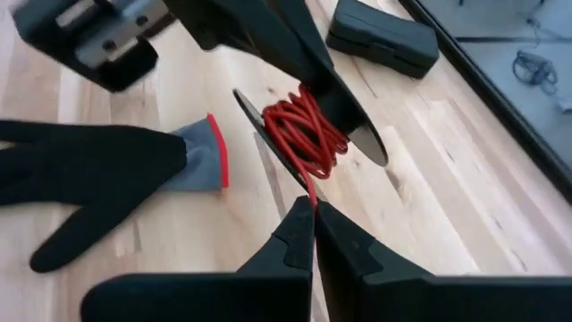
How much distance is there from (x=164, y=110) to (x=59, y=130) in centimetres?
9.0

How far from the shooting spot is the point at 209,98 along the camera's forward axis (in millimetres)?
319

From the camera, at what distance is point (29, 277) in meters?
0.20

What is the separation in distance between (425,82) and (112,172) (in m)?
0.41

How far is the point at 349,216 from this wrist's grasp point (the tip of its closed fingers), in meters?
0.18

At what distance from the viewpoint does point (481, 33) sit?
2222 millimetres

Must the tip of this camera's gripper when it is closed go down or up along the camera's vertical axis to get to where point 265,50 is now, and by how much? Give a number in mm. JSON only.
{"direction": "up", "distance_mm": 66}

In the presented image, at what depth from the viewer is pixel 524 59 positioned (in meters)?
2.15

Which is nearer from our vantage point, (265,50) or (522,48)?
(265,50)

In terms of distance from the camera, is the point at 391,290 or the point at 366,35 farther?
the point at 366,35

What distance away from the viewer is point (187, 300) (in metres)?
0.04

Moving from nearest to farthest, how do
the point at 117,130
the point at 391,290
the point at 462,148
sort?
the point at 391,290, the point at 117,130, the point at 462,148

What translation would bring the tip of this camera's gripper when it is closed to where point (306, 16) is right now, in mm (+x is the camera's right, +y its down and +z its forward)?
(-3, -77, 6)

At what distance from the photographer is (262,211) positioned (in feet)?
0.86

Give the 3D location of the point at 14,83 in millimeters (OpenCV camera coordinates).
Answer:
(-264, -76, 277)

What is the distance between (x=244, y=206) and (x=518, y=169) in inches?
13.96

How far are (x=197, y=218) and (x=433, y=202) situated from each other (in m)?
0.24

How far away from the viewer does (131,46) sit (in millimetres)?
160

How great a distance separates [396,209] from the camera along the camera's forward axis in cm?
29.4

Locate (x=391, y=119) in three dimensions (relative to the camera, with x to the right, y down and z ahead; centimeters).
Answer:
(13.2, -5.4, 36.4)

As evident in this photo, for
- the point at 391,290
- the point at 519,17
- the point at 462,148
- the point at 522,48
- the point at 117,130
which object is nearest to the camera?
the point at 391,290

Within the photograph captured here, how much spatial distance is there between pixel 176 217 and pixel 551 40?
11.016ft

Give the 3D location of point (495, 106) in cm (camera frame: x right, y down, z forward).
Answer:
(30.2, -8.1, 41.5)

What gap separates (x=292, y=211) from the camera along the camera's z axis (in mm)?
93

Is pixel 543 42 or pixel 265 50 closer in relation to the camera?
pixel 265 50

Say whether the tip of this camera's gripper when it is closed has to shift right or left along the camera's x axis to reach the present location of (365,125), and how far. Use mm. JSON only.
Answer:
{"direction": "right", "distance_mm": 23}

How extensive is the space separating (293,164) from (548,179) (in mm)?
416
